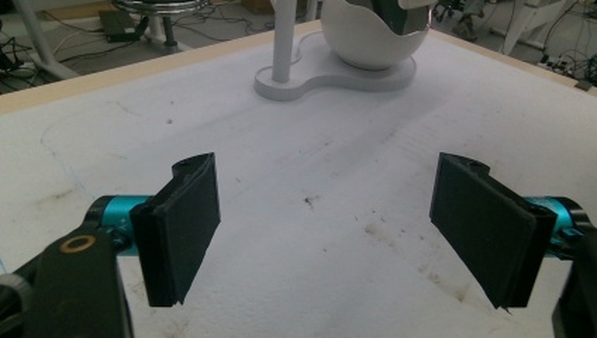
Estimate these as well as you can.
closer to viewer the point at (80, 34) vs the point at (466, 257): point at (466, 257)
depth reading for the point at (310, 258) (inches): 7.8
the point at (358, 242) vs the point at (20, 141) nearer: point at (358, 242)
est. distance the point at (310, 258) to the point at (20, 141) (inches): 9.9
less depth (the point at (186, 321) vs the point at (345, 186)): point at (186, 321)
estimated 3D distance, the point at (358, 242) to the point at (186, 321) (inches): 4.6
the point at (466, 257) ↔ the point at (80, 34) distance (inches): 90.4
